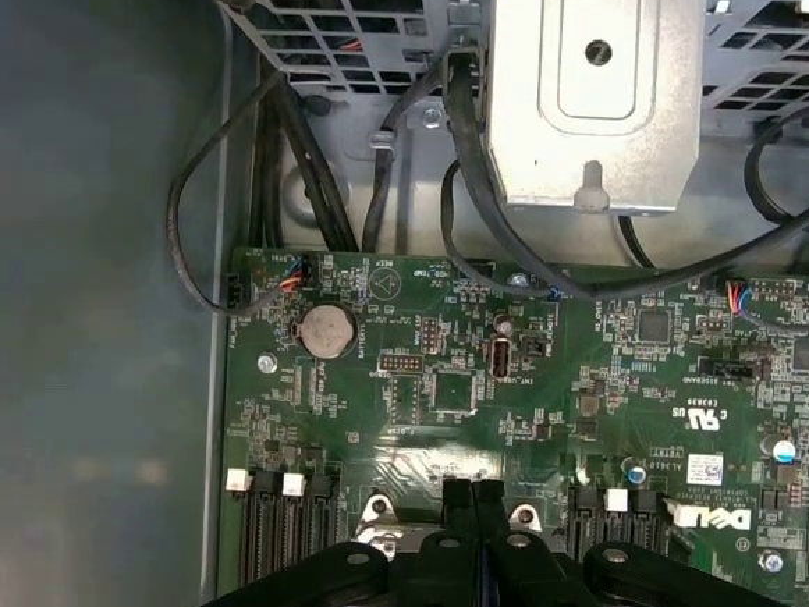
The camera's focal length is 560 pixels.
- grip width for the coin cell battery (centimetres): 2.0
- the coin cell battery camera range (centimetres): 20.6
